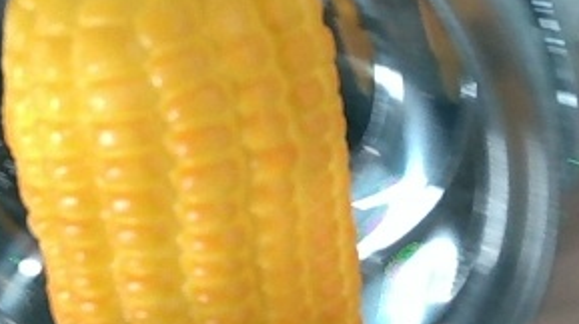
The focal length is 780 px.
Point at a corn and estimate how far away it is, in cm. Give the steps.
Pixel: (173, 111)
Edges: (19, 170), (344, 136)
Size in pixels = √((344 - 19)² + (170 - 136)²) = 327 px
Physical size ≈ 4.5 cm
Distance = focal length · physical size / size in pixels = 780 · 4.5 / 327 = 10.7 cm
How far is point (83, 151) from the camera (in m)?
0.099
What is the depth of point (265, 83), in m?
0.103
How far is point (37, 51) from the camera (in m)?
0.099
